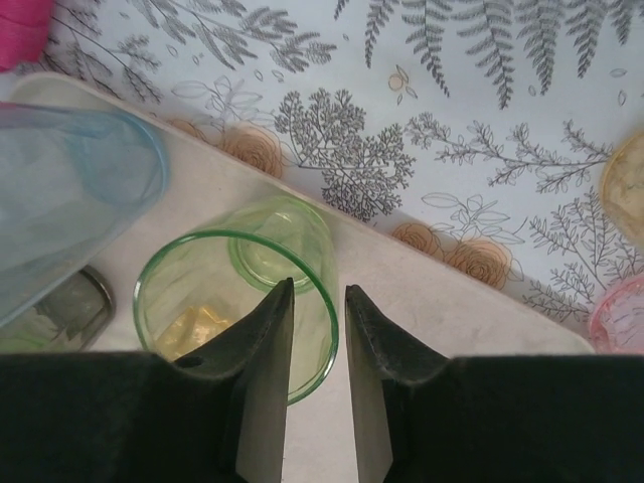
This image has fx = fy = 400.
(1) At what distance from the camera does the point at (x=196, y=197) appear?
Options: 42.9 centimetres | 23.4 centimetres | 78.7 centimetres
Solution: 23.4 centimetres
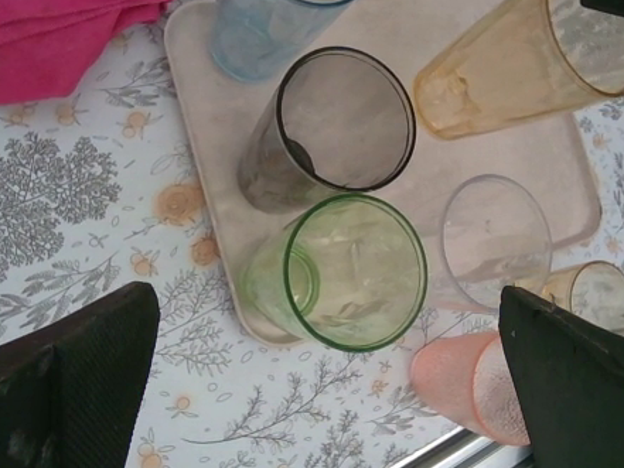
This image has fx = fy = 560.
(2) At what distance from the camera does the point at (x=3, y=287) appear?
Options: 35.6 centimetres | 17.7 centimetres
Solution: 35.6 centimetres
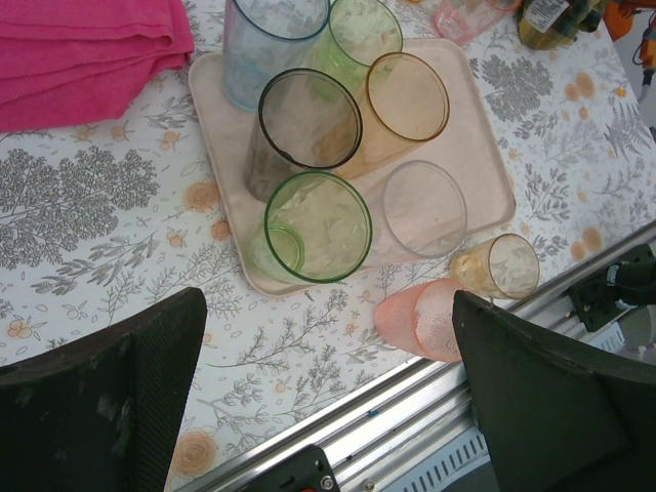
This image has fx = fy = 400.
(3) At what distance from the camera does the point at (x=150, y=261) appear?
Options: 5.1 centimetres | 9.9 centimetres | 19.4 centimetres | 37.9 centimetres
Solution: 37.9 centimetres
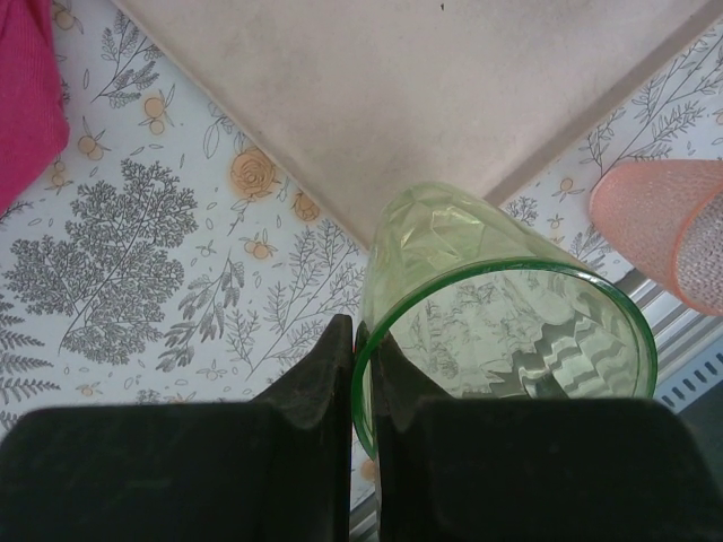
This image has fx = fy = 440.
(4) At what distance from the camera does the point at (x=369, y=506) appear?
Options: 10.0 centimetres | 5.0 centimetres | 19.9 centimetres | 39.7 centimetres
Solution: 39.7 centimetres
